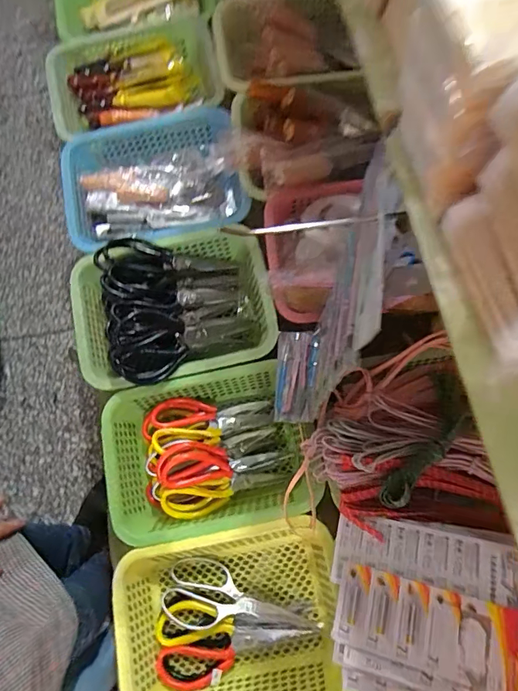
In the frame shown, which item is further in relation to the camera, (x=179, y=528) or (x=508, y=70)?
(x=179, y=528)

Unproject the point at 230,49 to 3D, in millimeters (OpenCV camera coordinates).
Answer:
(-54, -566, 844)

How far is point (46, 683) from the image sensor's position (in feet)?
1.658

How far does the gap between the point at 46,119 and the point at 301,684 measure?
1.540 m

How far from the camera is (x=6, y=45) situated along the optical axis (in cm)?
140.1

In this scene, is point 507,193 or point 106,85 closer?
point 507,193

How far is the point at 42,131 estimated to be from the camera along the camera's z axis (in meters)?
1.331

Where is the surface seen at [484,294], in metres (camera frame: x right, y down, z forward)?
(0.104, -0.024, 0.203)

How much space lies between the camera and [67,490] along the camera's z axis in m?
1.051

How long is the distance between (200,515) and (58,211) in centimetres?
100.4

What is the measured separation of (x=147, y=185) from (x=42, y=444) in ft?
2.299

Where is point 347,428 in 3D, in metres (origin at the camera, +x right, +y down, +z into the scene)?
(0.117, 0.110, 0.584)

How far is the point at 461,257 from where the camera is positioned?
215 mm

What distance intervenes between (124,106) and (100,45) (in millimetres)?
126

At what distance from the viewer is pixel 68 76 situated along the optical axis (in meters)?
0.823

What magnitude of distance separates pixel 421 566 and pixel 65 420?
894 mm

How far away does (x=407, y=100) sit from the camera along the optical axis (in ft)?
0.741

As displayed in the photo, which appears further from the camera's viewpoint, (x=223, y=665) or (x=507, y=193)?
(x=223, y=665)

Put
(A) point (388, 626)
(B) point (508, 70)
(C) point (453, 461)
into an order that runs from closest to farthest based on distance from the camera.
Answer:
(B) point (508, 70) < (A) point (388, 626) < (C) point (453, 461)

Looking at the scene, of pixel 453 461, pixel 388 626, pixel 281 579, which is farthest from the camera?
pixel 281 579

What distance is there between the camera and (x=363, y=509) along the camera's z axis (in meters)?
0.570

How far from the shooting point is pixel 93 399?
1110 mm

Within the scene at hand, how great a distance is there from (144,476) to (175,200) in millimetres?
470
